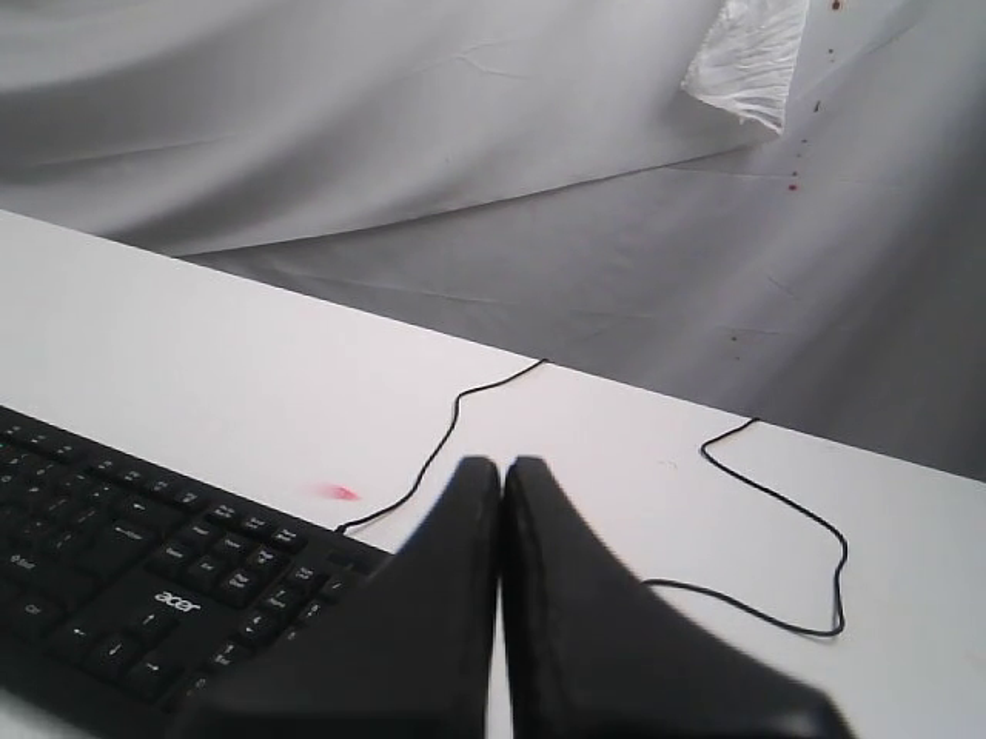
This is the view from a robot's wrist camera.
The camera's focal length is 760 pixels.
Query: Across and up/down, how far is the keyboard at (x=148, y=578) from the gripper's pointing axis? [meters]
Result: The sideways and vertical offset from the gripper's axis to the keyboard at (x=148, y=578) is 0.163 meters to the left and 0.160 meters down.
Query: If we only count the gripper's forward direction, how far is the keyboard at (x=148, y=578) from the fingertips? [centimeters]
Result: Only counting the approach direction, the keyboard at (x=148, y=578) is forward of the fingertip plane by 20.3 centimeters.
